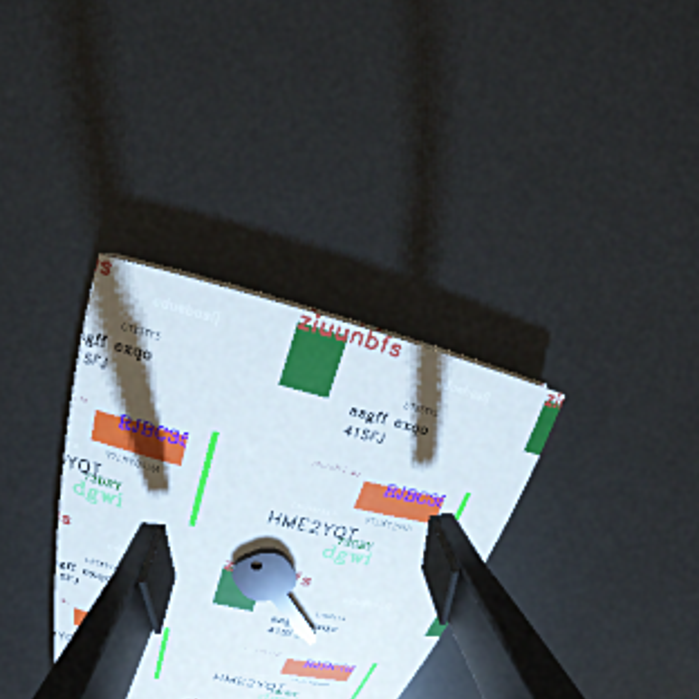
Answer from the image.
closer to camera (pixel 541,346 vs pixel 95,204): pixel 95,204
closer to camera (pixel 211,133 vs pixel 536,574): pixel 211,133
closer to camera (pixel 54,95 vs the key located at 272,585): pixel 54,95
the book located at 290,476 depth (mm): 143
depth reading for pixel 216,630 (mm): 153
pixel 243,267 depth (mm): 140
